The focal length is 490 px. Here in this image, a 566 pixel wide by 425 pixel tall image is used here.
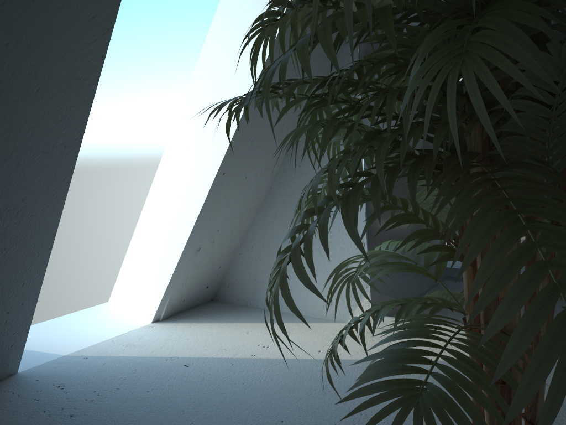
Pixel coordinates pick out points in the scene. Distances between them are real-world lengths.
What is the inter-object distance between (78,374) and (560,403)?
6.26 feet

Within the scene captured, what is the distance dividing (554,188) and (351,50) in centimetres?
30

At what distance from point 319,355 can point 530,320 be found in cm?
160

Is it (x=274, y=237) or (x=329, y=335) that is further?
(x=274, y=237)

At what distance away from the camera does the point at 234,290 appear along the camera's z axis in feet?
8.96

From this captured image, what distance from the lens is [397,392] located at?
562 millimetres

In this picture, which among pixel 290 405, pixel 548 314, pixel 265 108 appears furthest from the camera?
pixel 265 108

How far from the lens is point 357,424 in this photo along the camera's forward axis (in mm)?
1429

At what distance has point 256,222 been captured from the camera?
8.42ft

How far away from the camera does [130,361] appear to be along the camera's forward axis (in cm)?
202

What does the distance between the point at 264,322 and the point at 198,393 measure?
0.74 metres

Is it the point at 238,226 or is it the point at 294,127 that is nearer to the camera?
the point at 294,127

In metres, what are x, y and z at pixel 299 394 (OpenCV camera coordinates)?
(0.06, 0.61, 1.63)

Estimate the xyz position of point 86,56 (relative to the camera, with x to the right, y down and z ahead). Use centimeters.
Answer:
(-53, -42, 132)

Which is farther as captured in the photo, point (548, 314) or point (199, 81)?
point (199, 81)

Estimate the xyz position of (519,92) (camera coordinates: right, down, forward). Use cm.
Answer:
(26, -13, 53)

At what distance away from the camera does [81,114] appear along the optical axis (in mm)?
1428

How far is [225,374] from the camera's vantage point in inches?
72.0

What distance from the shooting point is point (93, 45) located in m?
1.32

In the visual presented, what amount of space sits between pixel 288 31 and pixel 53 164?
961 mm

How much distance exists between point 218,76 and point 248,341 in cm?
114

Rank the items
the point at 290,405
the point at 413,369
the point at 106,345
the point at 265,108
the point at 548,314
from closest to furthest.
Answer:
the point at 548,314
the point at 413,369
the point at 290,405
the point at 265,108
the point at 106,345

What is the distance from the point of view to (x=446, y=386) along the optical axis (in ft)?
1.80
